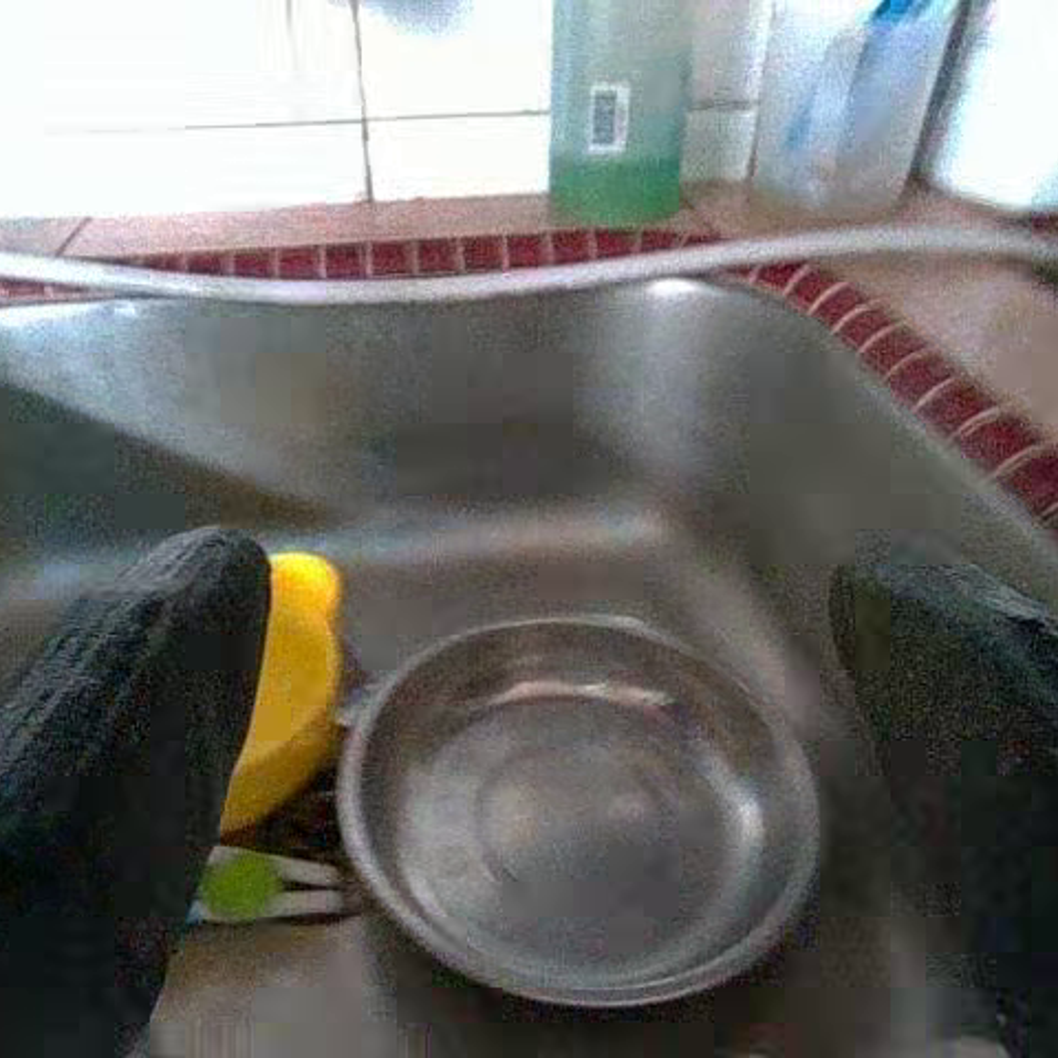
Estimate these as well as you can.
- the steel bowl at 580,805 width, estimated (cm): 15.2
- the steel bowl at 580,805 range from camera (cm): 31.4
